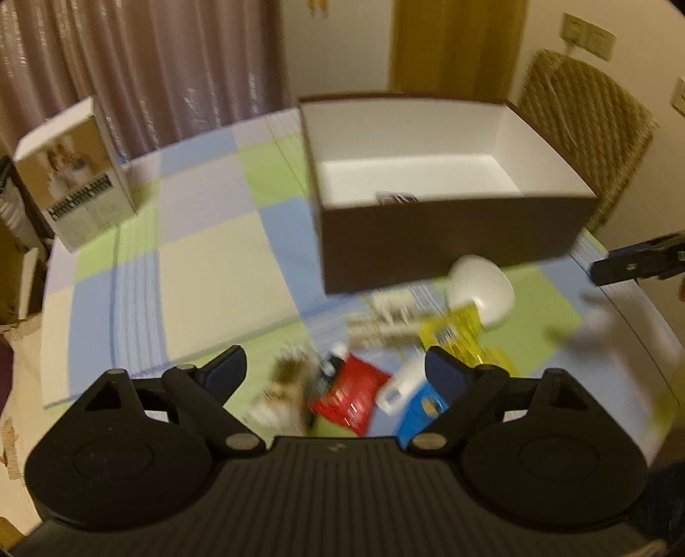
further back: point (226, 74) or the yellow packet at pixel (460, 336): point (226, 74)
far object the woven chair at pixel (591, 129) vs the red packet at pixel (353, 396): the woven chair
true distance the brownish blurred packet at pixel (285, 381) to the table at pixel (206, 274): 17.6 cm
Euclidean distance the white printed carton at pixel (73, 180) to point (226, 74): 115.8 cm
